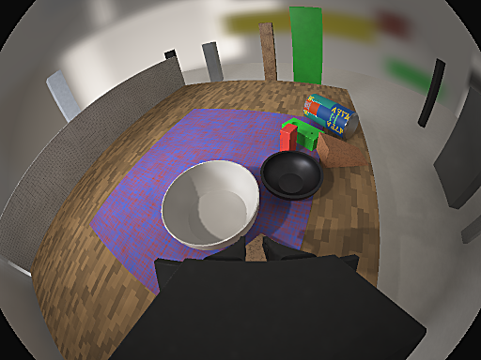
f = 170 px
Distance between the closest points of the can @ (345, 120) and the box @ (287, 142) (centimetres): 9
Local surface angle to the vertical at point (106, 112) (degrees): 0
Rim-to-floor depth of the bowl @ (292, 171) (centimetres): 3
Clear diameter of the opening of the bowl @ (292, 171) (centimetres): 9
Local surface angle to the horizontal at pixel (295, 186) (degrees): 1
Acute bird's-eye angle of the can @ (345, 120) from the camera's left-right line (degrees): 59
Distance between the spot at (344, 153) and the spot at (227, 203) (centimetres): 22
